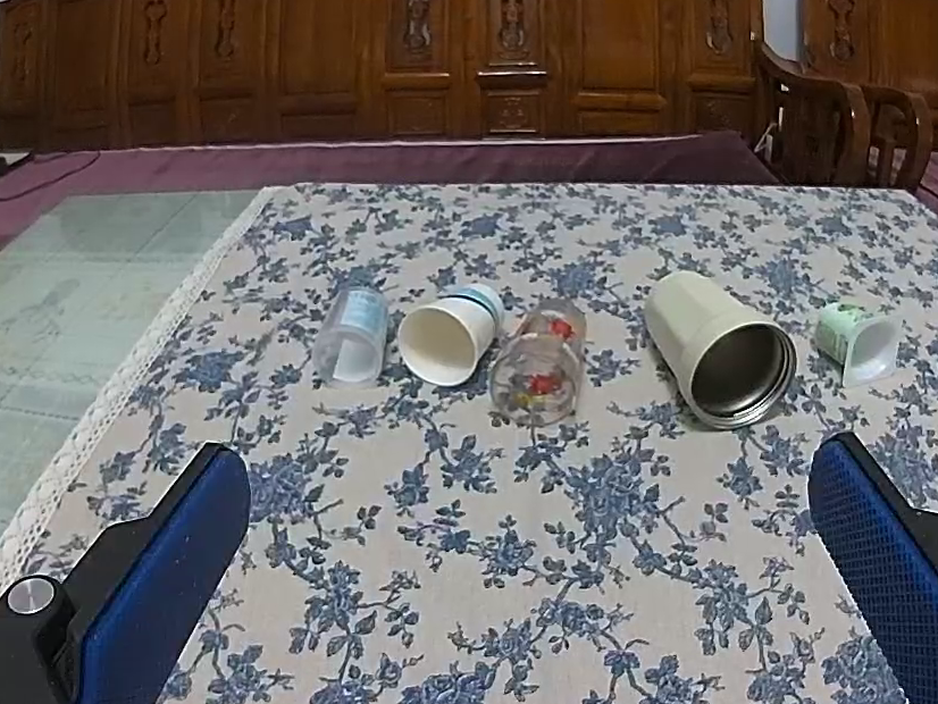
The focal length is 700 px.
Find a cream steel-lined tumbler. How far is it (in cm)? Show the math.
Pixel: (720, 348)
Opposite edges: (680, 396), (742, 303)
Size in pixels = √((742 − 680)² + (396 − 303)²) = 112 px
Physical size ≈ 8.2 cm
Distance = focal length × physical size ÷ size in pixels = 700 × 8.2 ÷ 112 = 51.2 cm
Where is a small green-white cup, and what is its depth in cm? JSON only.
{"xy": [857, 338], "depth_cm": 54.5}
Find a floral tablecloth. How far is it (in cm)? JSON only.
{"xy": [533, 554], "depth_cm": 40.4}
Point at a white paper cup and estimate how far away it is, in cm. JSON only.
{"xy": [446, 335], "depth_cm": 55.5}
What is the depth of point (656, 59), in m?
1.583
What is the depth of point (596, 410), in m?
0.538
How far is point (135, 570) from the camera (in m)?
0.074
